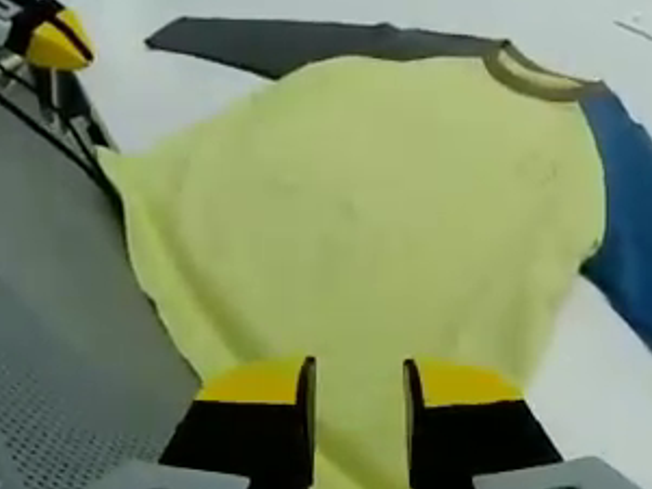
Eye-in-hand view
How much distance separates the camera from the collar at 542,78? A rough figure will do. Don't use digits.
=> thirty-nine centimetres
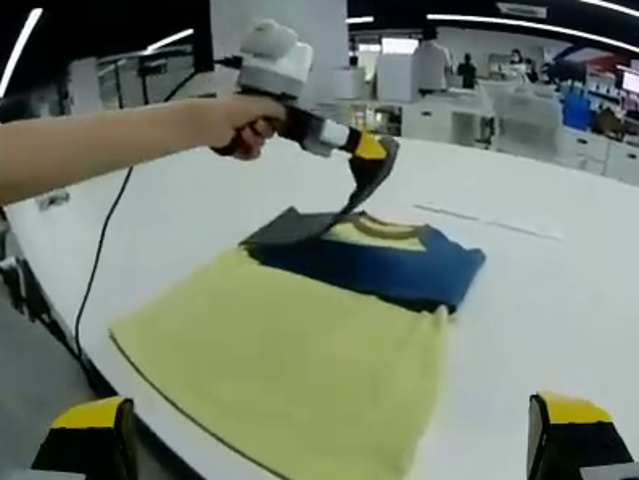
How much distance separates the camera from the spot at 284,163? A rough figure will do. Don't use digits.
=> ninety-six centimetres
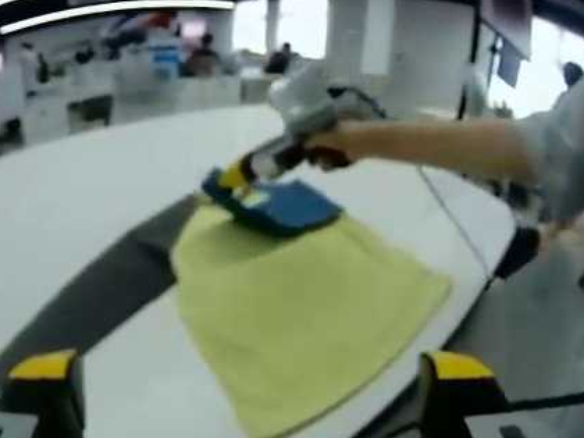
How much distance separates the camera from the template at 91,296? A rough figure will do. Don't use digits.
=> thirty-one centimetres
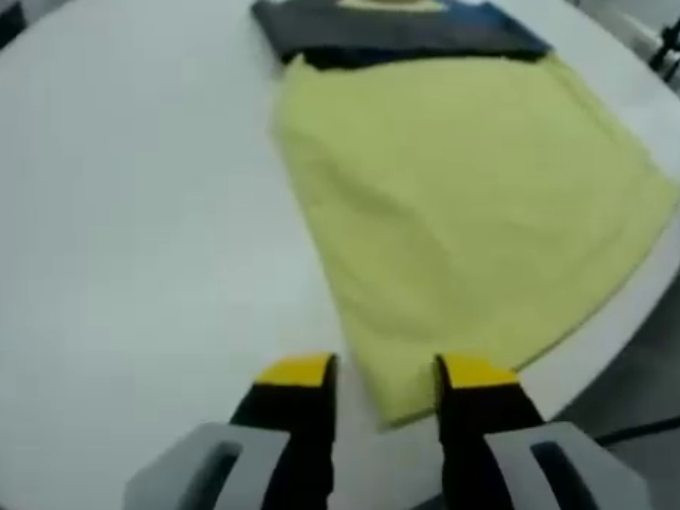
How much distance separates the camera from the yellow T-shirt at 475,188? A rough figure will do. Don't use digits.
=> seventeen centimetres
